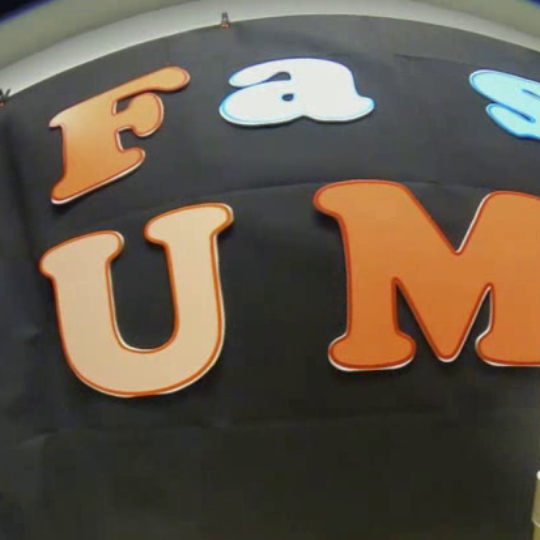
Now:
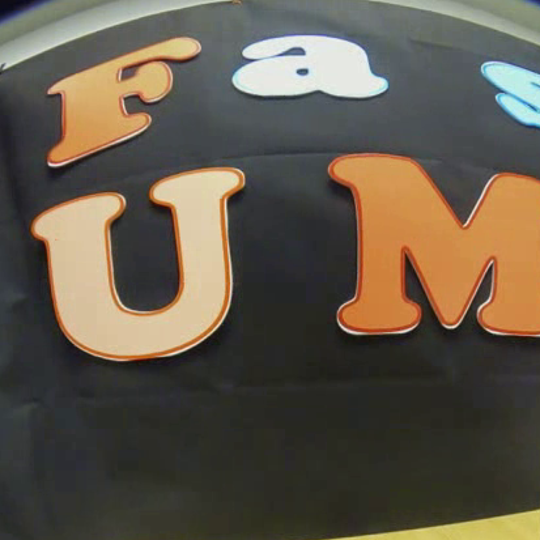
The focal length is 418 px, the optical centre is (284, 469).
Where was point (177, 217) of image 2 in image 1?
[170, 255]
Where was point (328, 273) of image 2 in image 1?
[319, 308]
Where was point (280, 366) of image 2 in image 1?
[274, 402]
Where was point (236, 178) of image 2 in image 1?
[224, 214]
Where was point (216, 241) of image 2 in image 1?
[207, 279]
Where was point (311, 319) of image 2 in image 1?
[305, 355]
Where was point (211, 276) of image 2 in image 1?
[204, 314]
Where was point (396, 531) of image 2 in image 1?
out of view
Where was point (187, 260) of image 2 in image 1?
[181, 298]
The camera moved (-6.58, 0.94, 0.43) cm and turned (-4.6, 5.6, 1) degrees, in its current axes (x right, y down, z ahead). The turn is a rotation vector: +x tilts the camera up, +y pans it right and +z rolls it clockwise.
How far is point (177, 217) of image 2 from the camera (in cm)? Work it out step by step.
In image 1: (170, 255)
Lens distortion: too large to triangulate
Depth ≈ 43.7 cm
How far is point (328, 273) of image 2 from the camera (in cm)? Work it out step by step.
In image 1: (319, 308)
Lens distortion: too large to triangulate
Depth ≈ 49.6 cm
